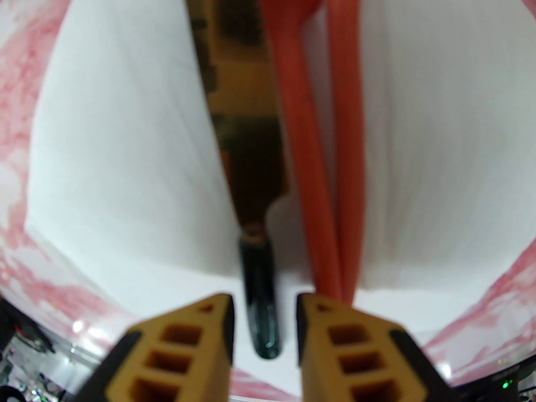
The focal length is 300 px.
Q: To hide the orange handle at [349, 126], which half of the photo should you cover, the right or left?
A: Right.
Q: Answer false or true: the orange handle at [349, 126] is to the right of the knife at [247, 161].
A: True.
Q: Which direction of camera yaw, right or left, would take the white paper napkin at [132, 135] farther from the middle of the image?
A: Right.
